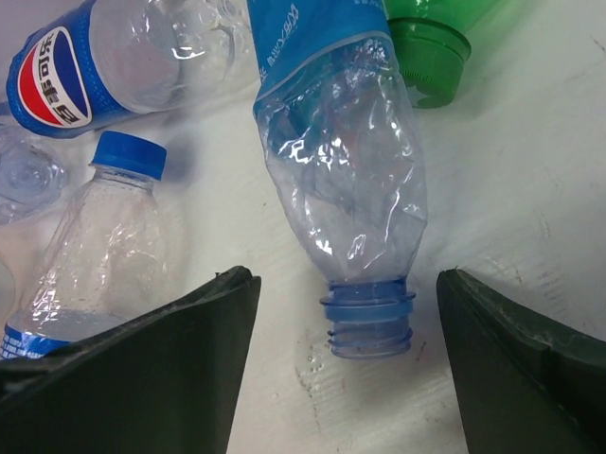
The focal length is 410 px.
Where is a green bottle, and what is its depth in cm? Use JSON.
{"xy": [440, 38], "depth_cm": 13.3}
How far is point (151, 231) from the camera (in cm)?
21.1
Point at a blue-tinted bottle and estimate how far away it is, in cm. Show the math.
Pixel: (350, 169)
Endpoints: (276, 188), (422, 153)
Apparent size = √((422 − 276)² + (188 − 153)²) = 150 px
Actual size ≈ 4.9 cm
Distance = focal length × actual size / apparent size = 410 × 4.9 / 150 = 13.4 cm
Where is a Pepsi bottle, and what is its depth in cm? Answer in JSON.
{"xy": [99, 66], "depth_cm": 18.3}
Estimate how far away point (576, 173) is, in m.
0.141
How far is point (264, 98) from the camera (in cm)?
13.7
